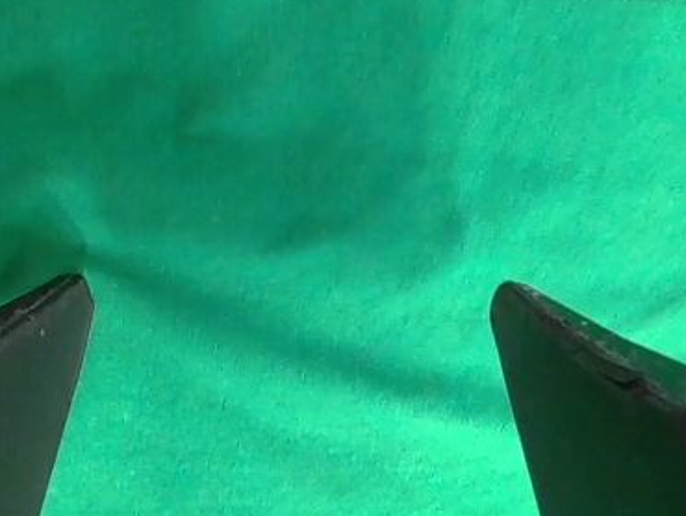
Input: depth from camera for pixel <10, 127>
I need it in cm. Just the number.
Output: 12.9
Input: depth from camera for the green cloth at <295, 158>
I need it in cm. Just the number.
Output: 15.0
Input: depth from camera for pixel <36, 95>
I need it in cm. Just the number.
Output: 12.8
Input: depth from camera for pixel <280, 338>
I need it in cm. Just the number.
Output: 17.1
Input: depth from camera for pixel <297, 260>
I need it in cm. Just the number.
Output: 16.1
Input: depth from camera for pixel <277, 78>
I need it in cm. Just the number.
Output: 14.0
